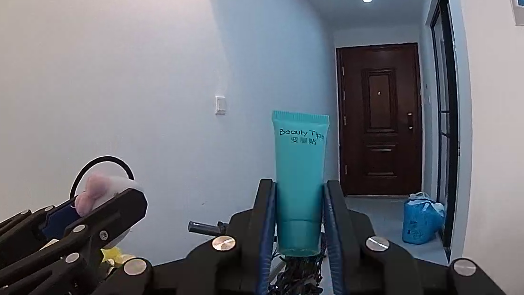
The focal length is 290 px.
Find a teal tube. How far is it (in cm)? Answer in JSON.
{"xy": [300, 132], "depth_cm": 13.1}
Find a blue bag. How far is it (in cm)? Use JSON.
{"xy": [424, 216], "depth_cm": 233.2}
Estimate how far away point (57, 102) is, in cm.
63.2
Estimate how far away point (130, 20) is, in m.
0.899
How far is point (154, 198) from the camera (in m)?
0.993
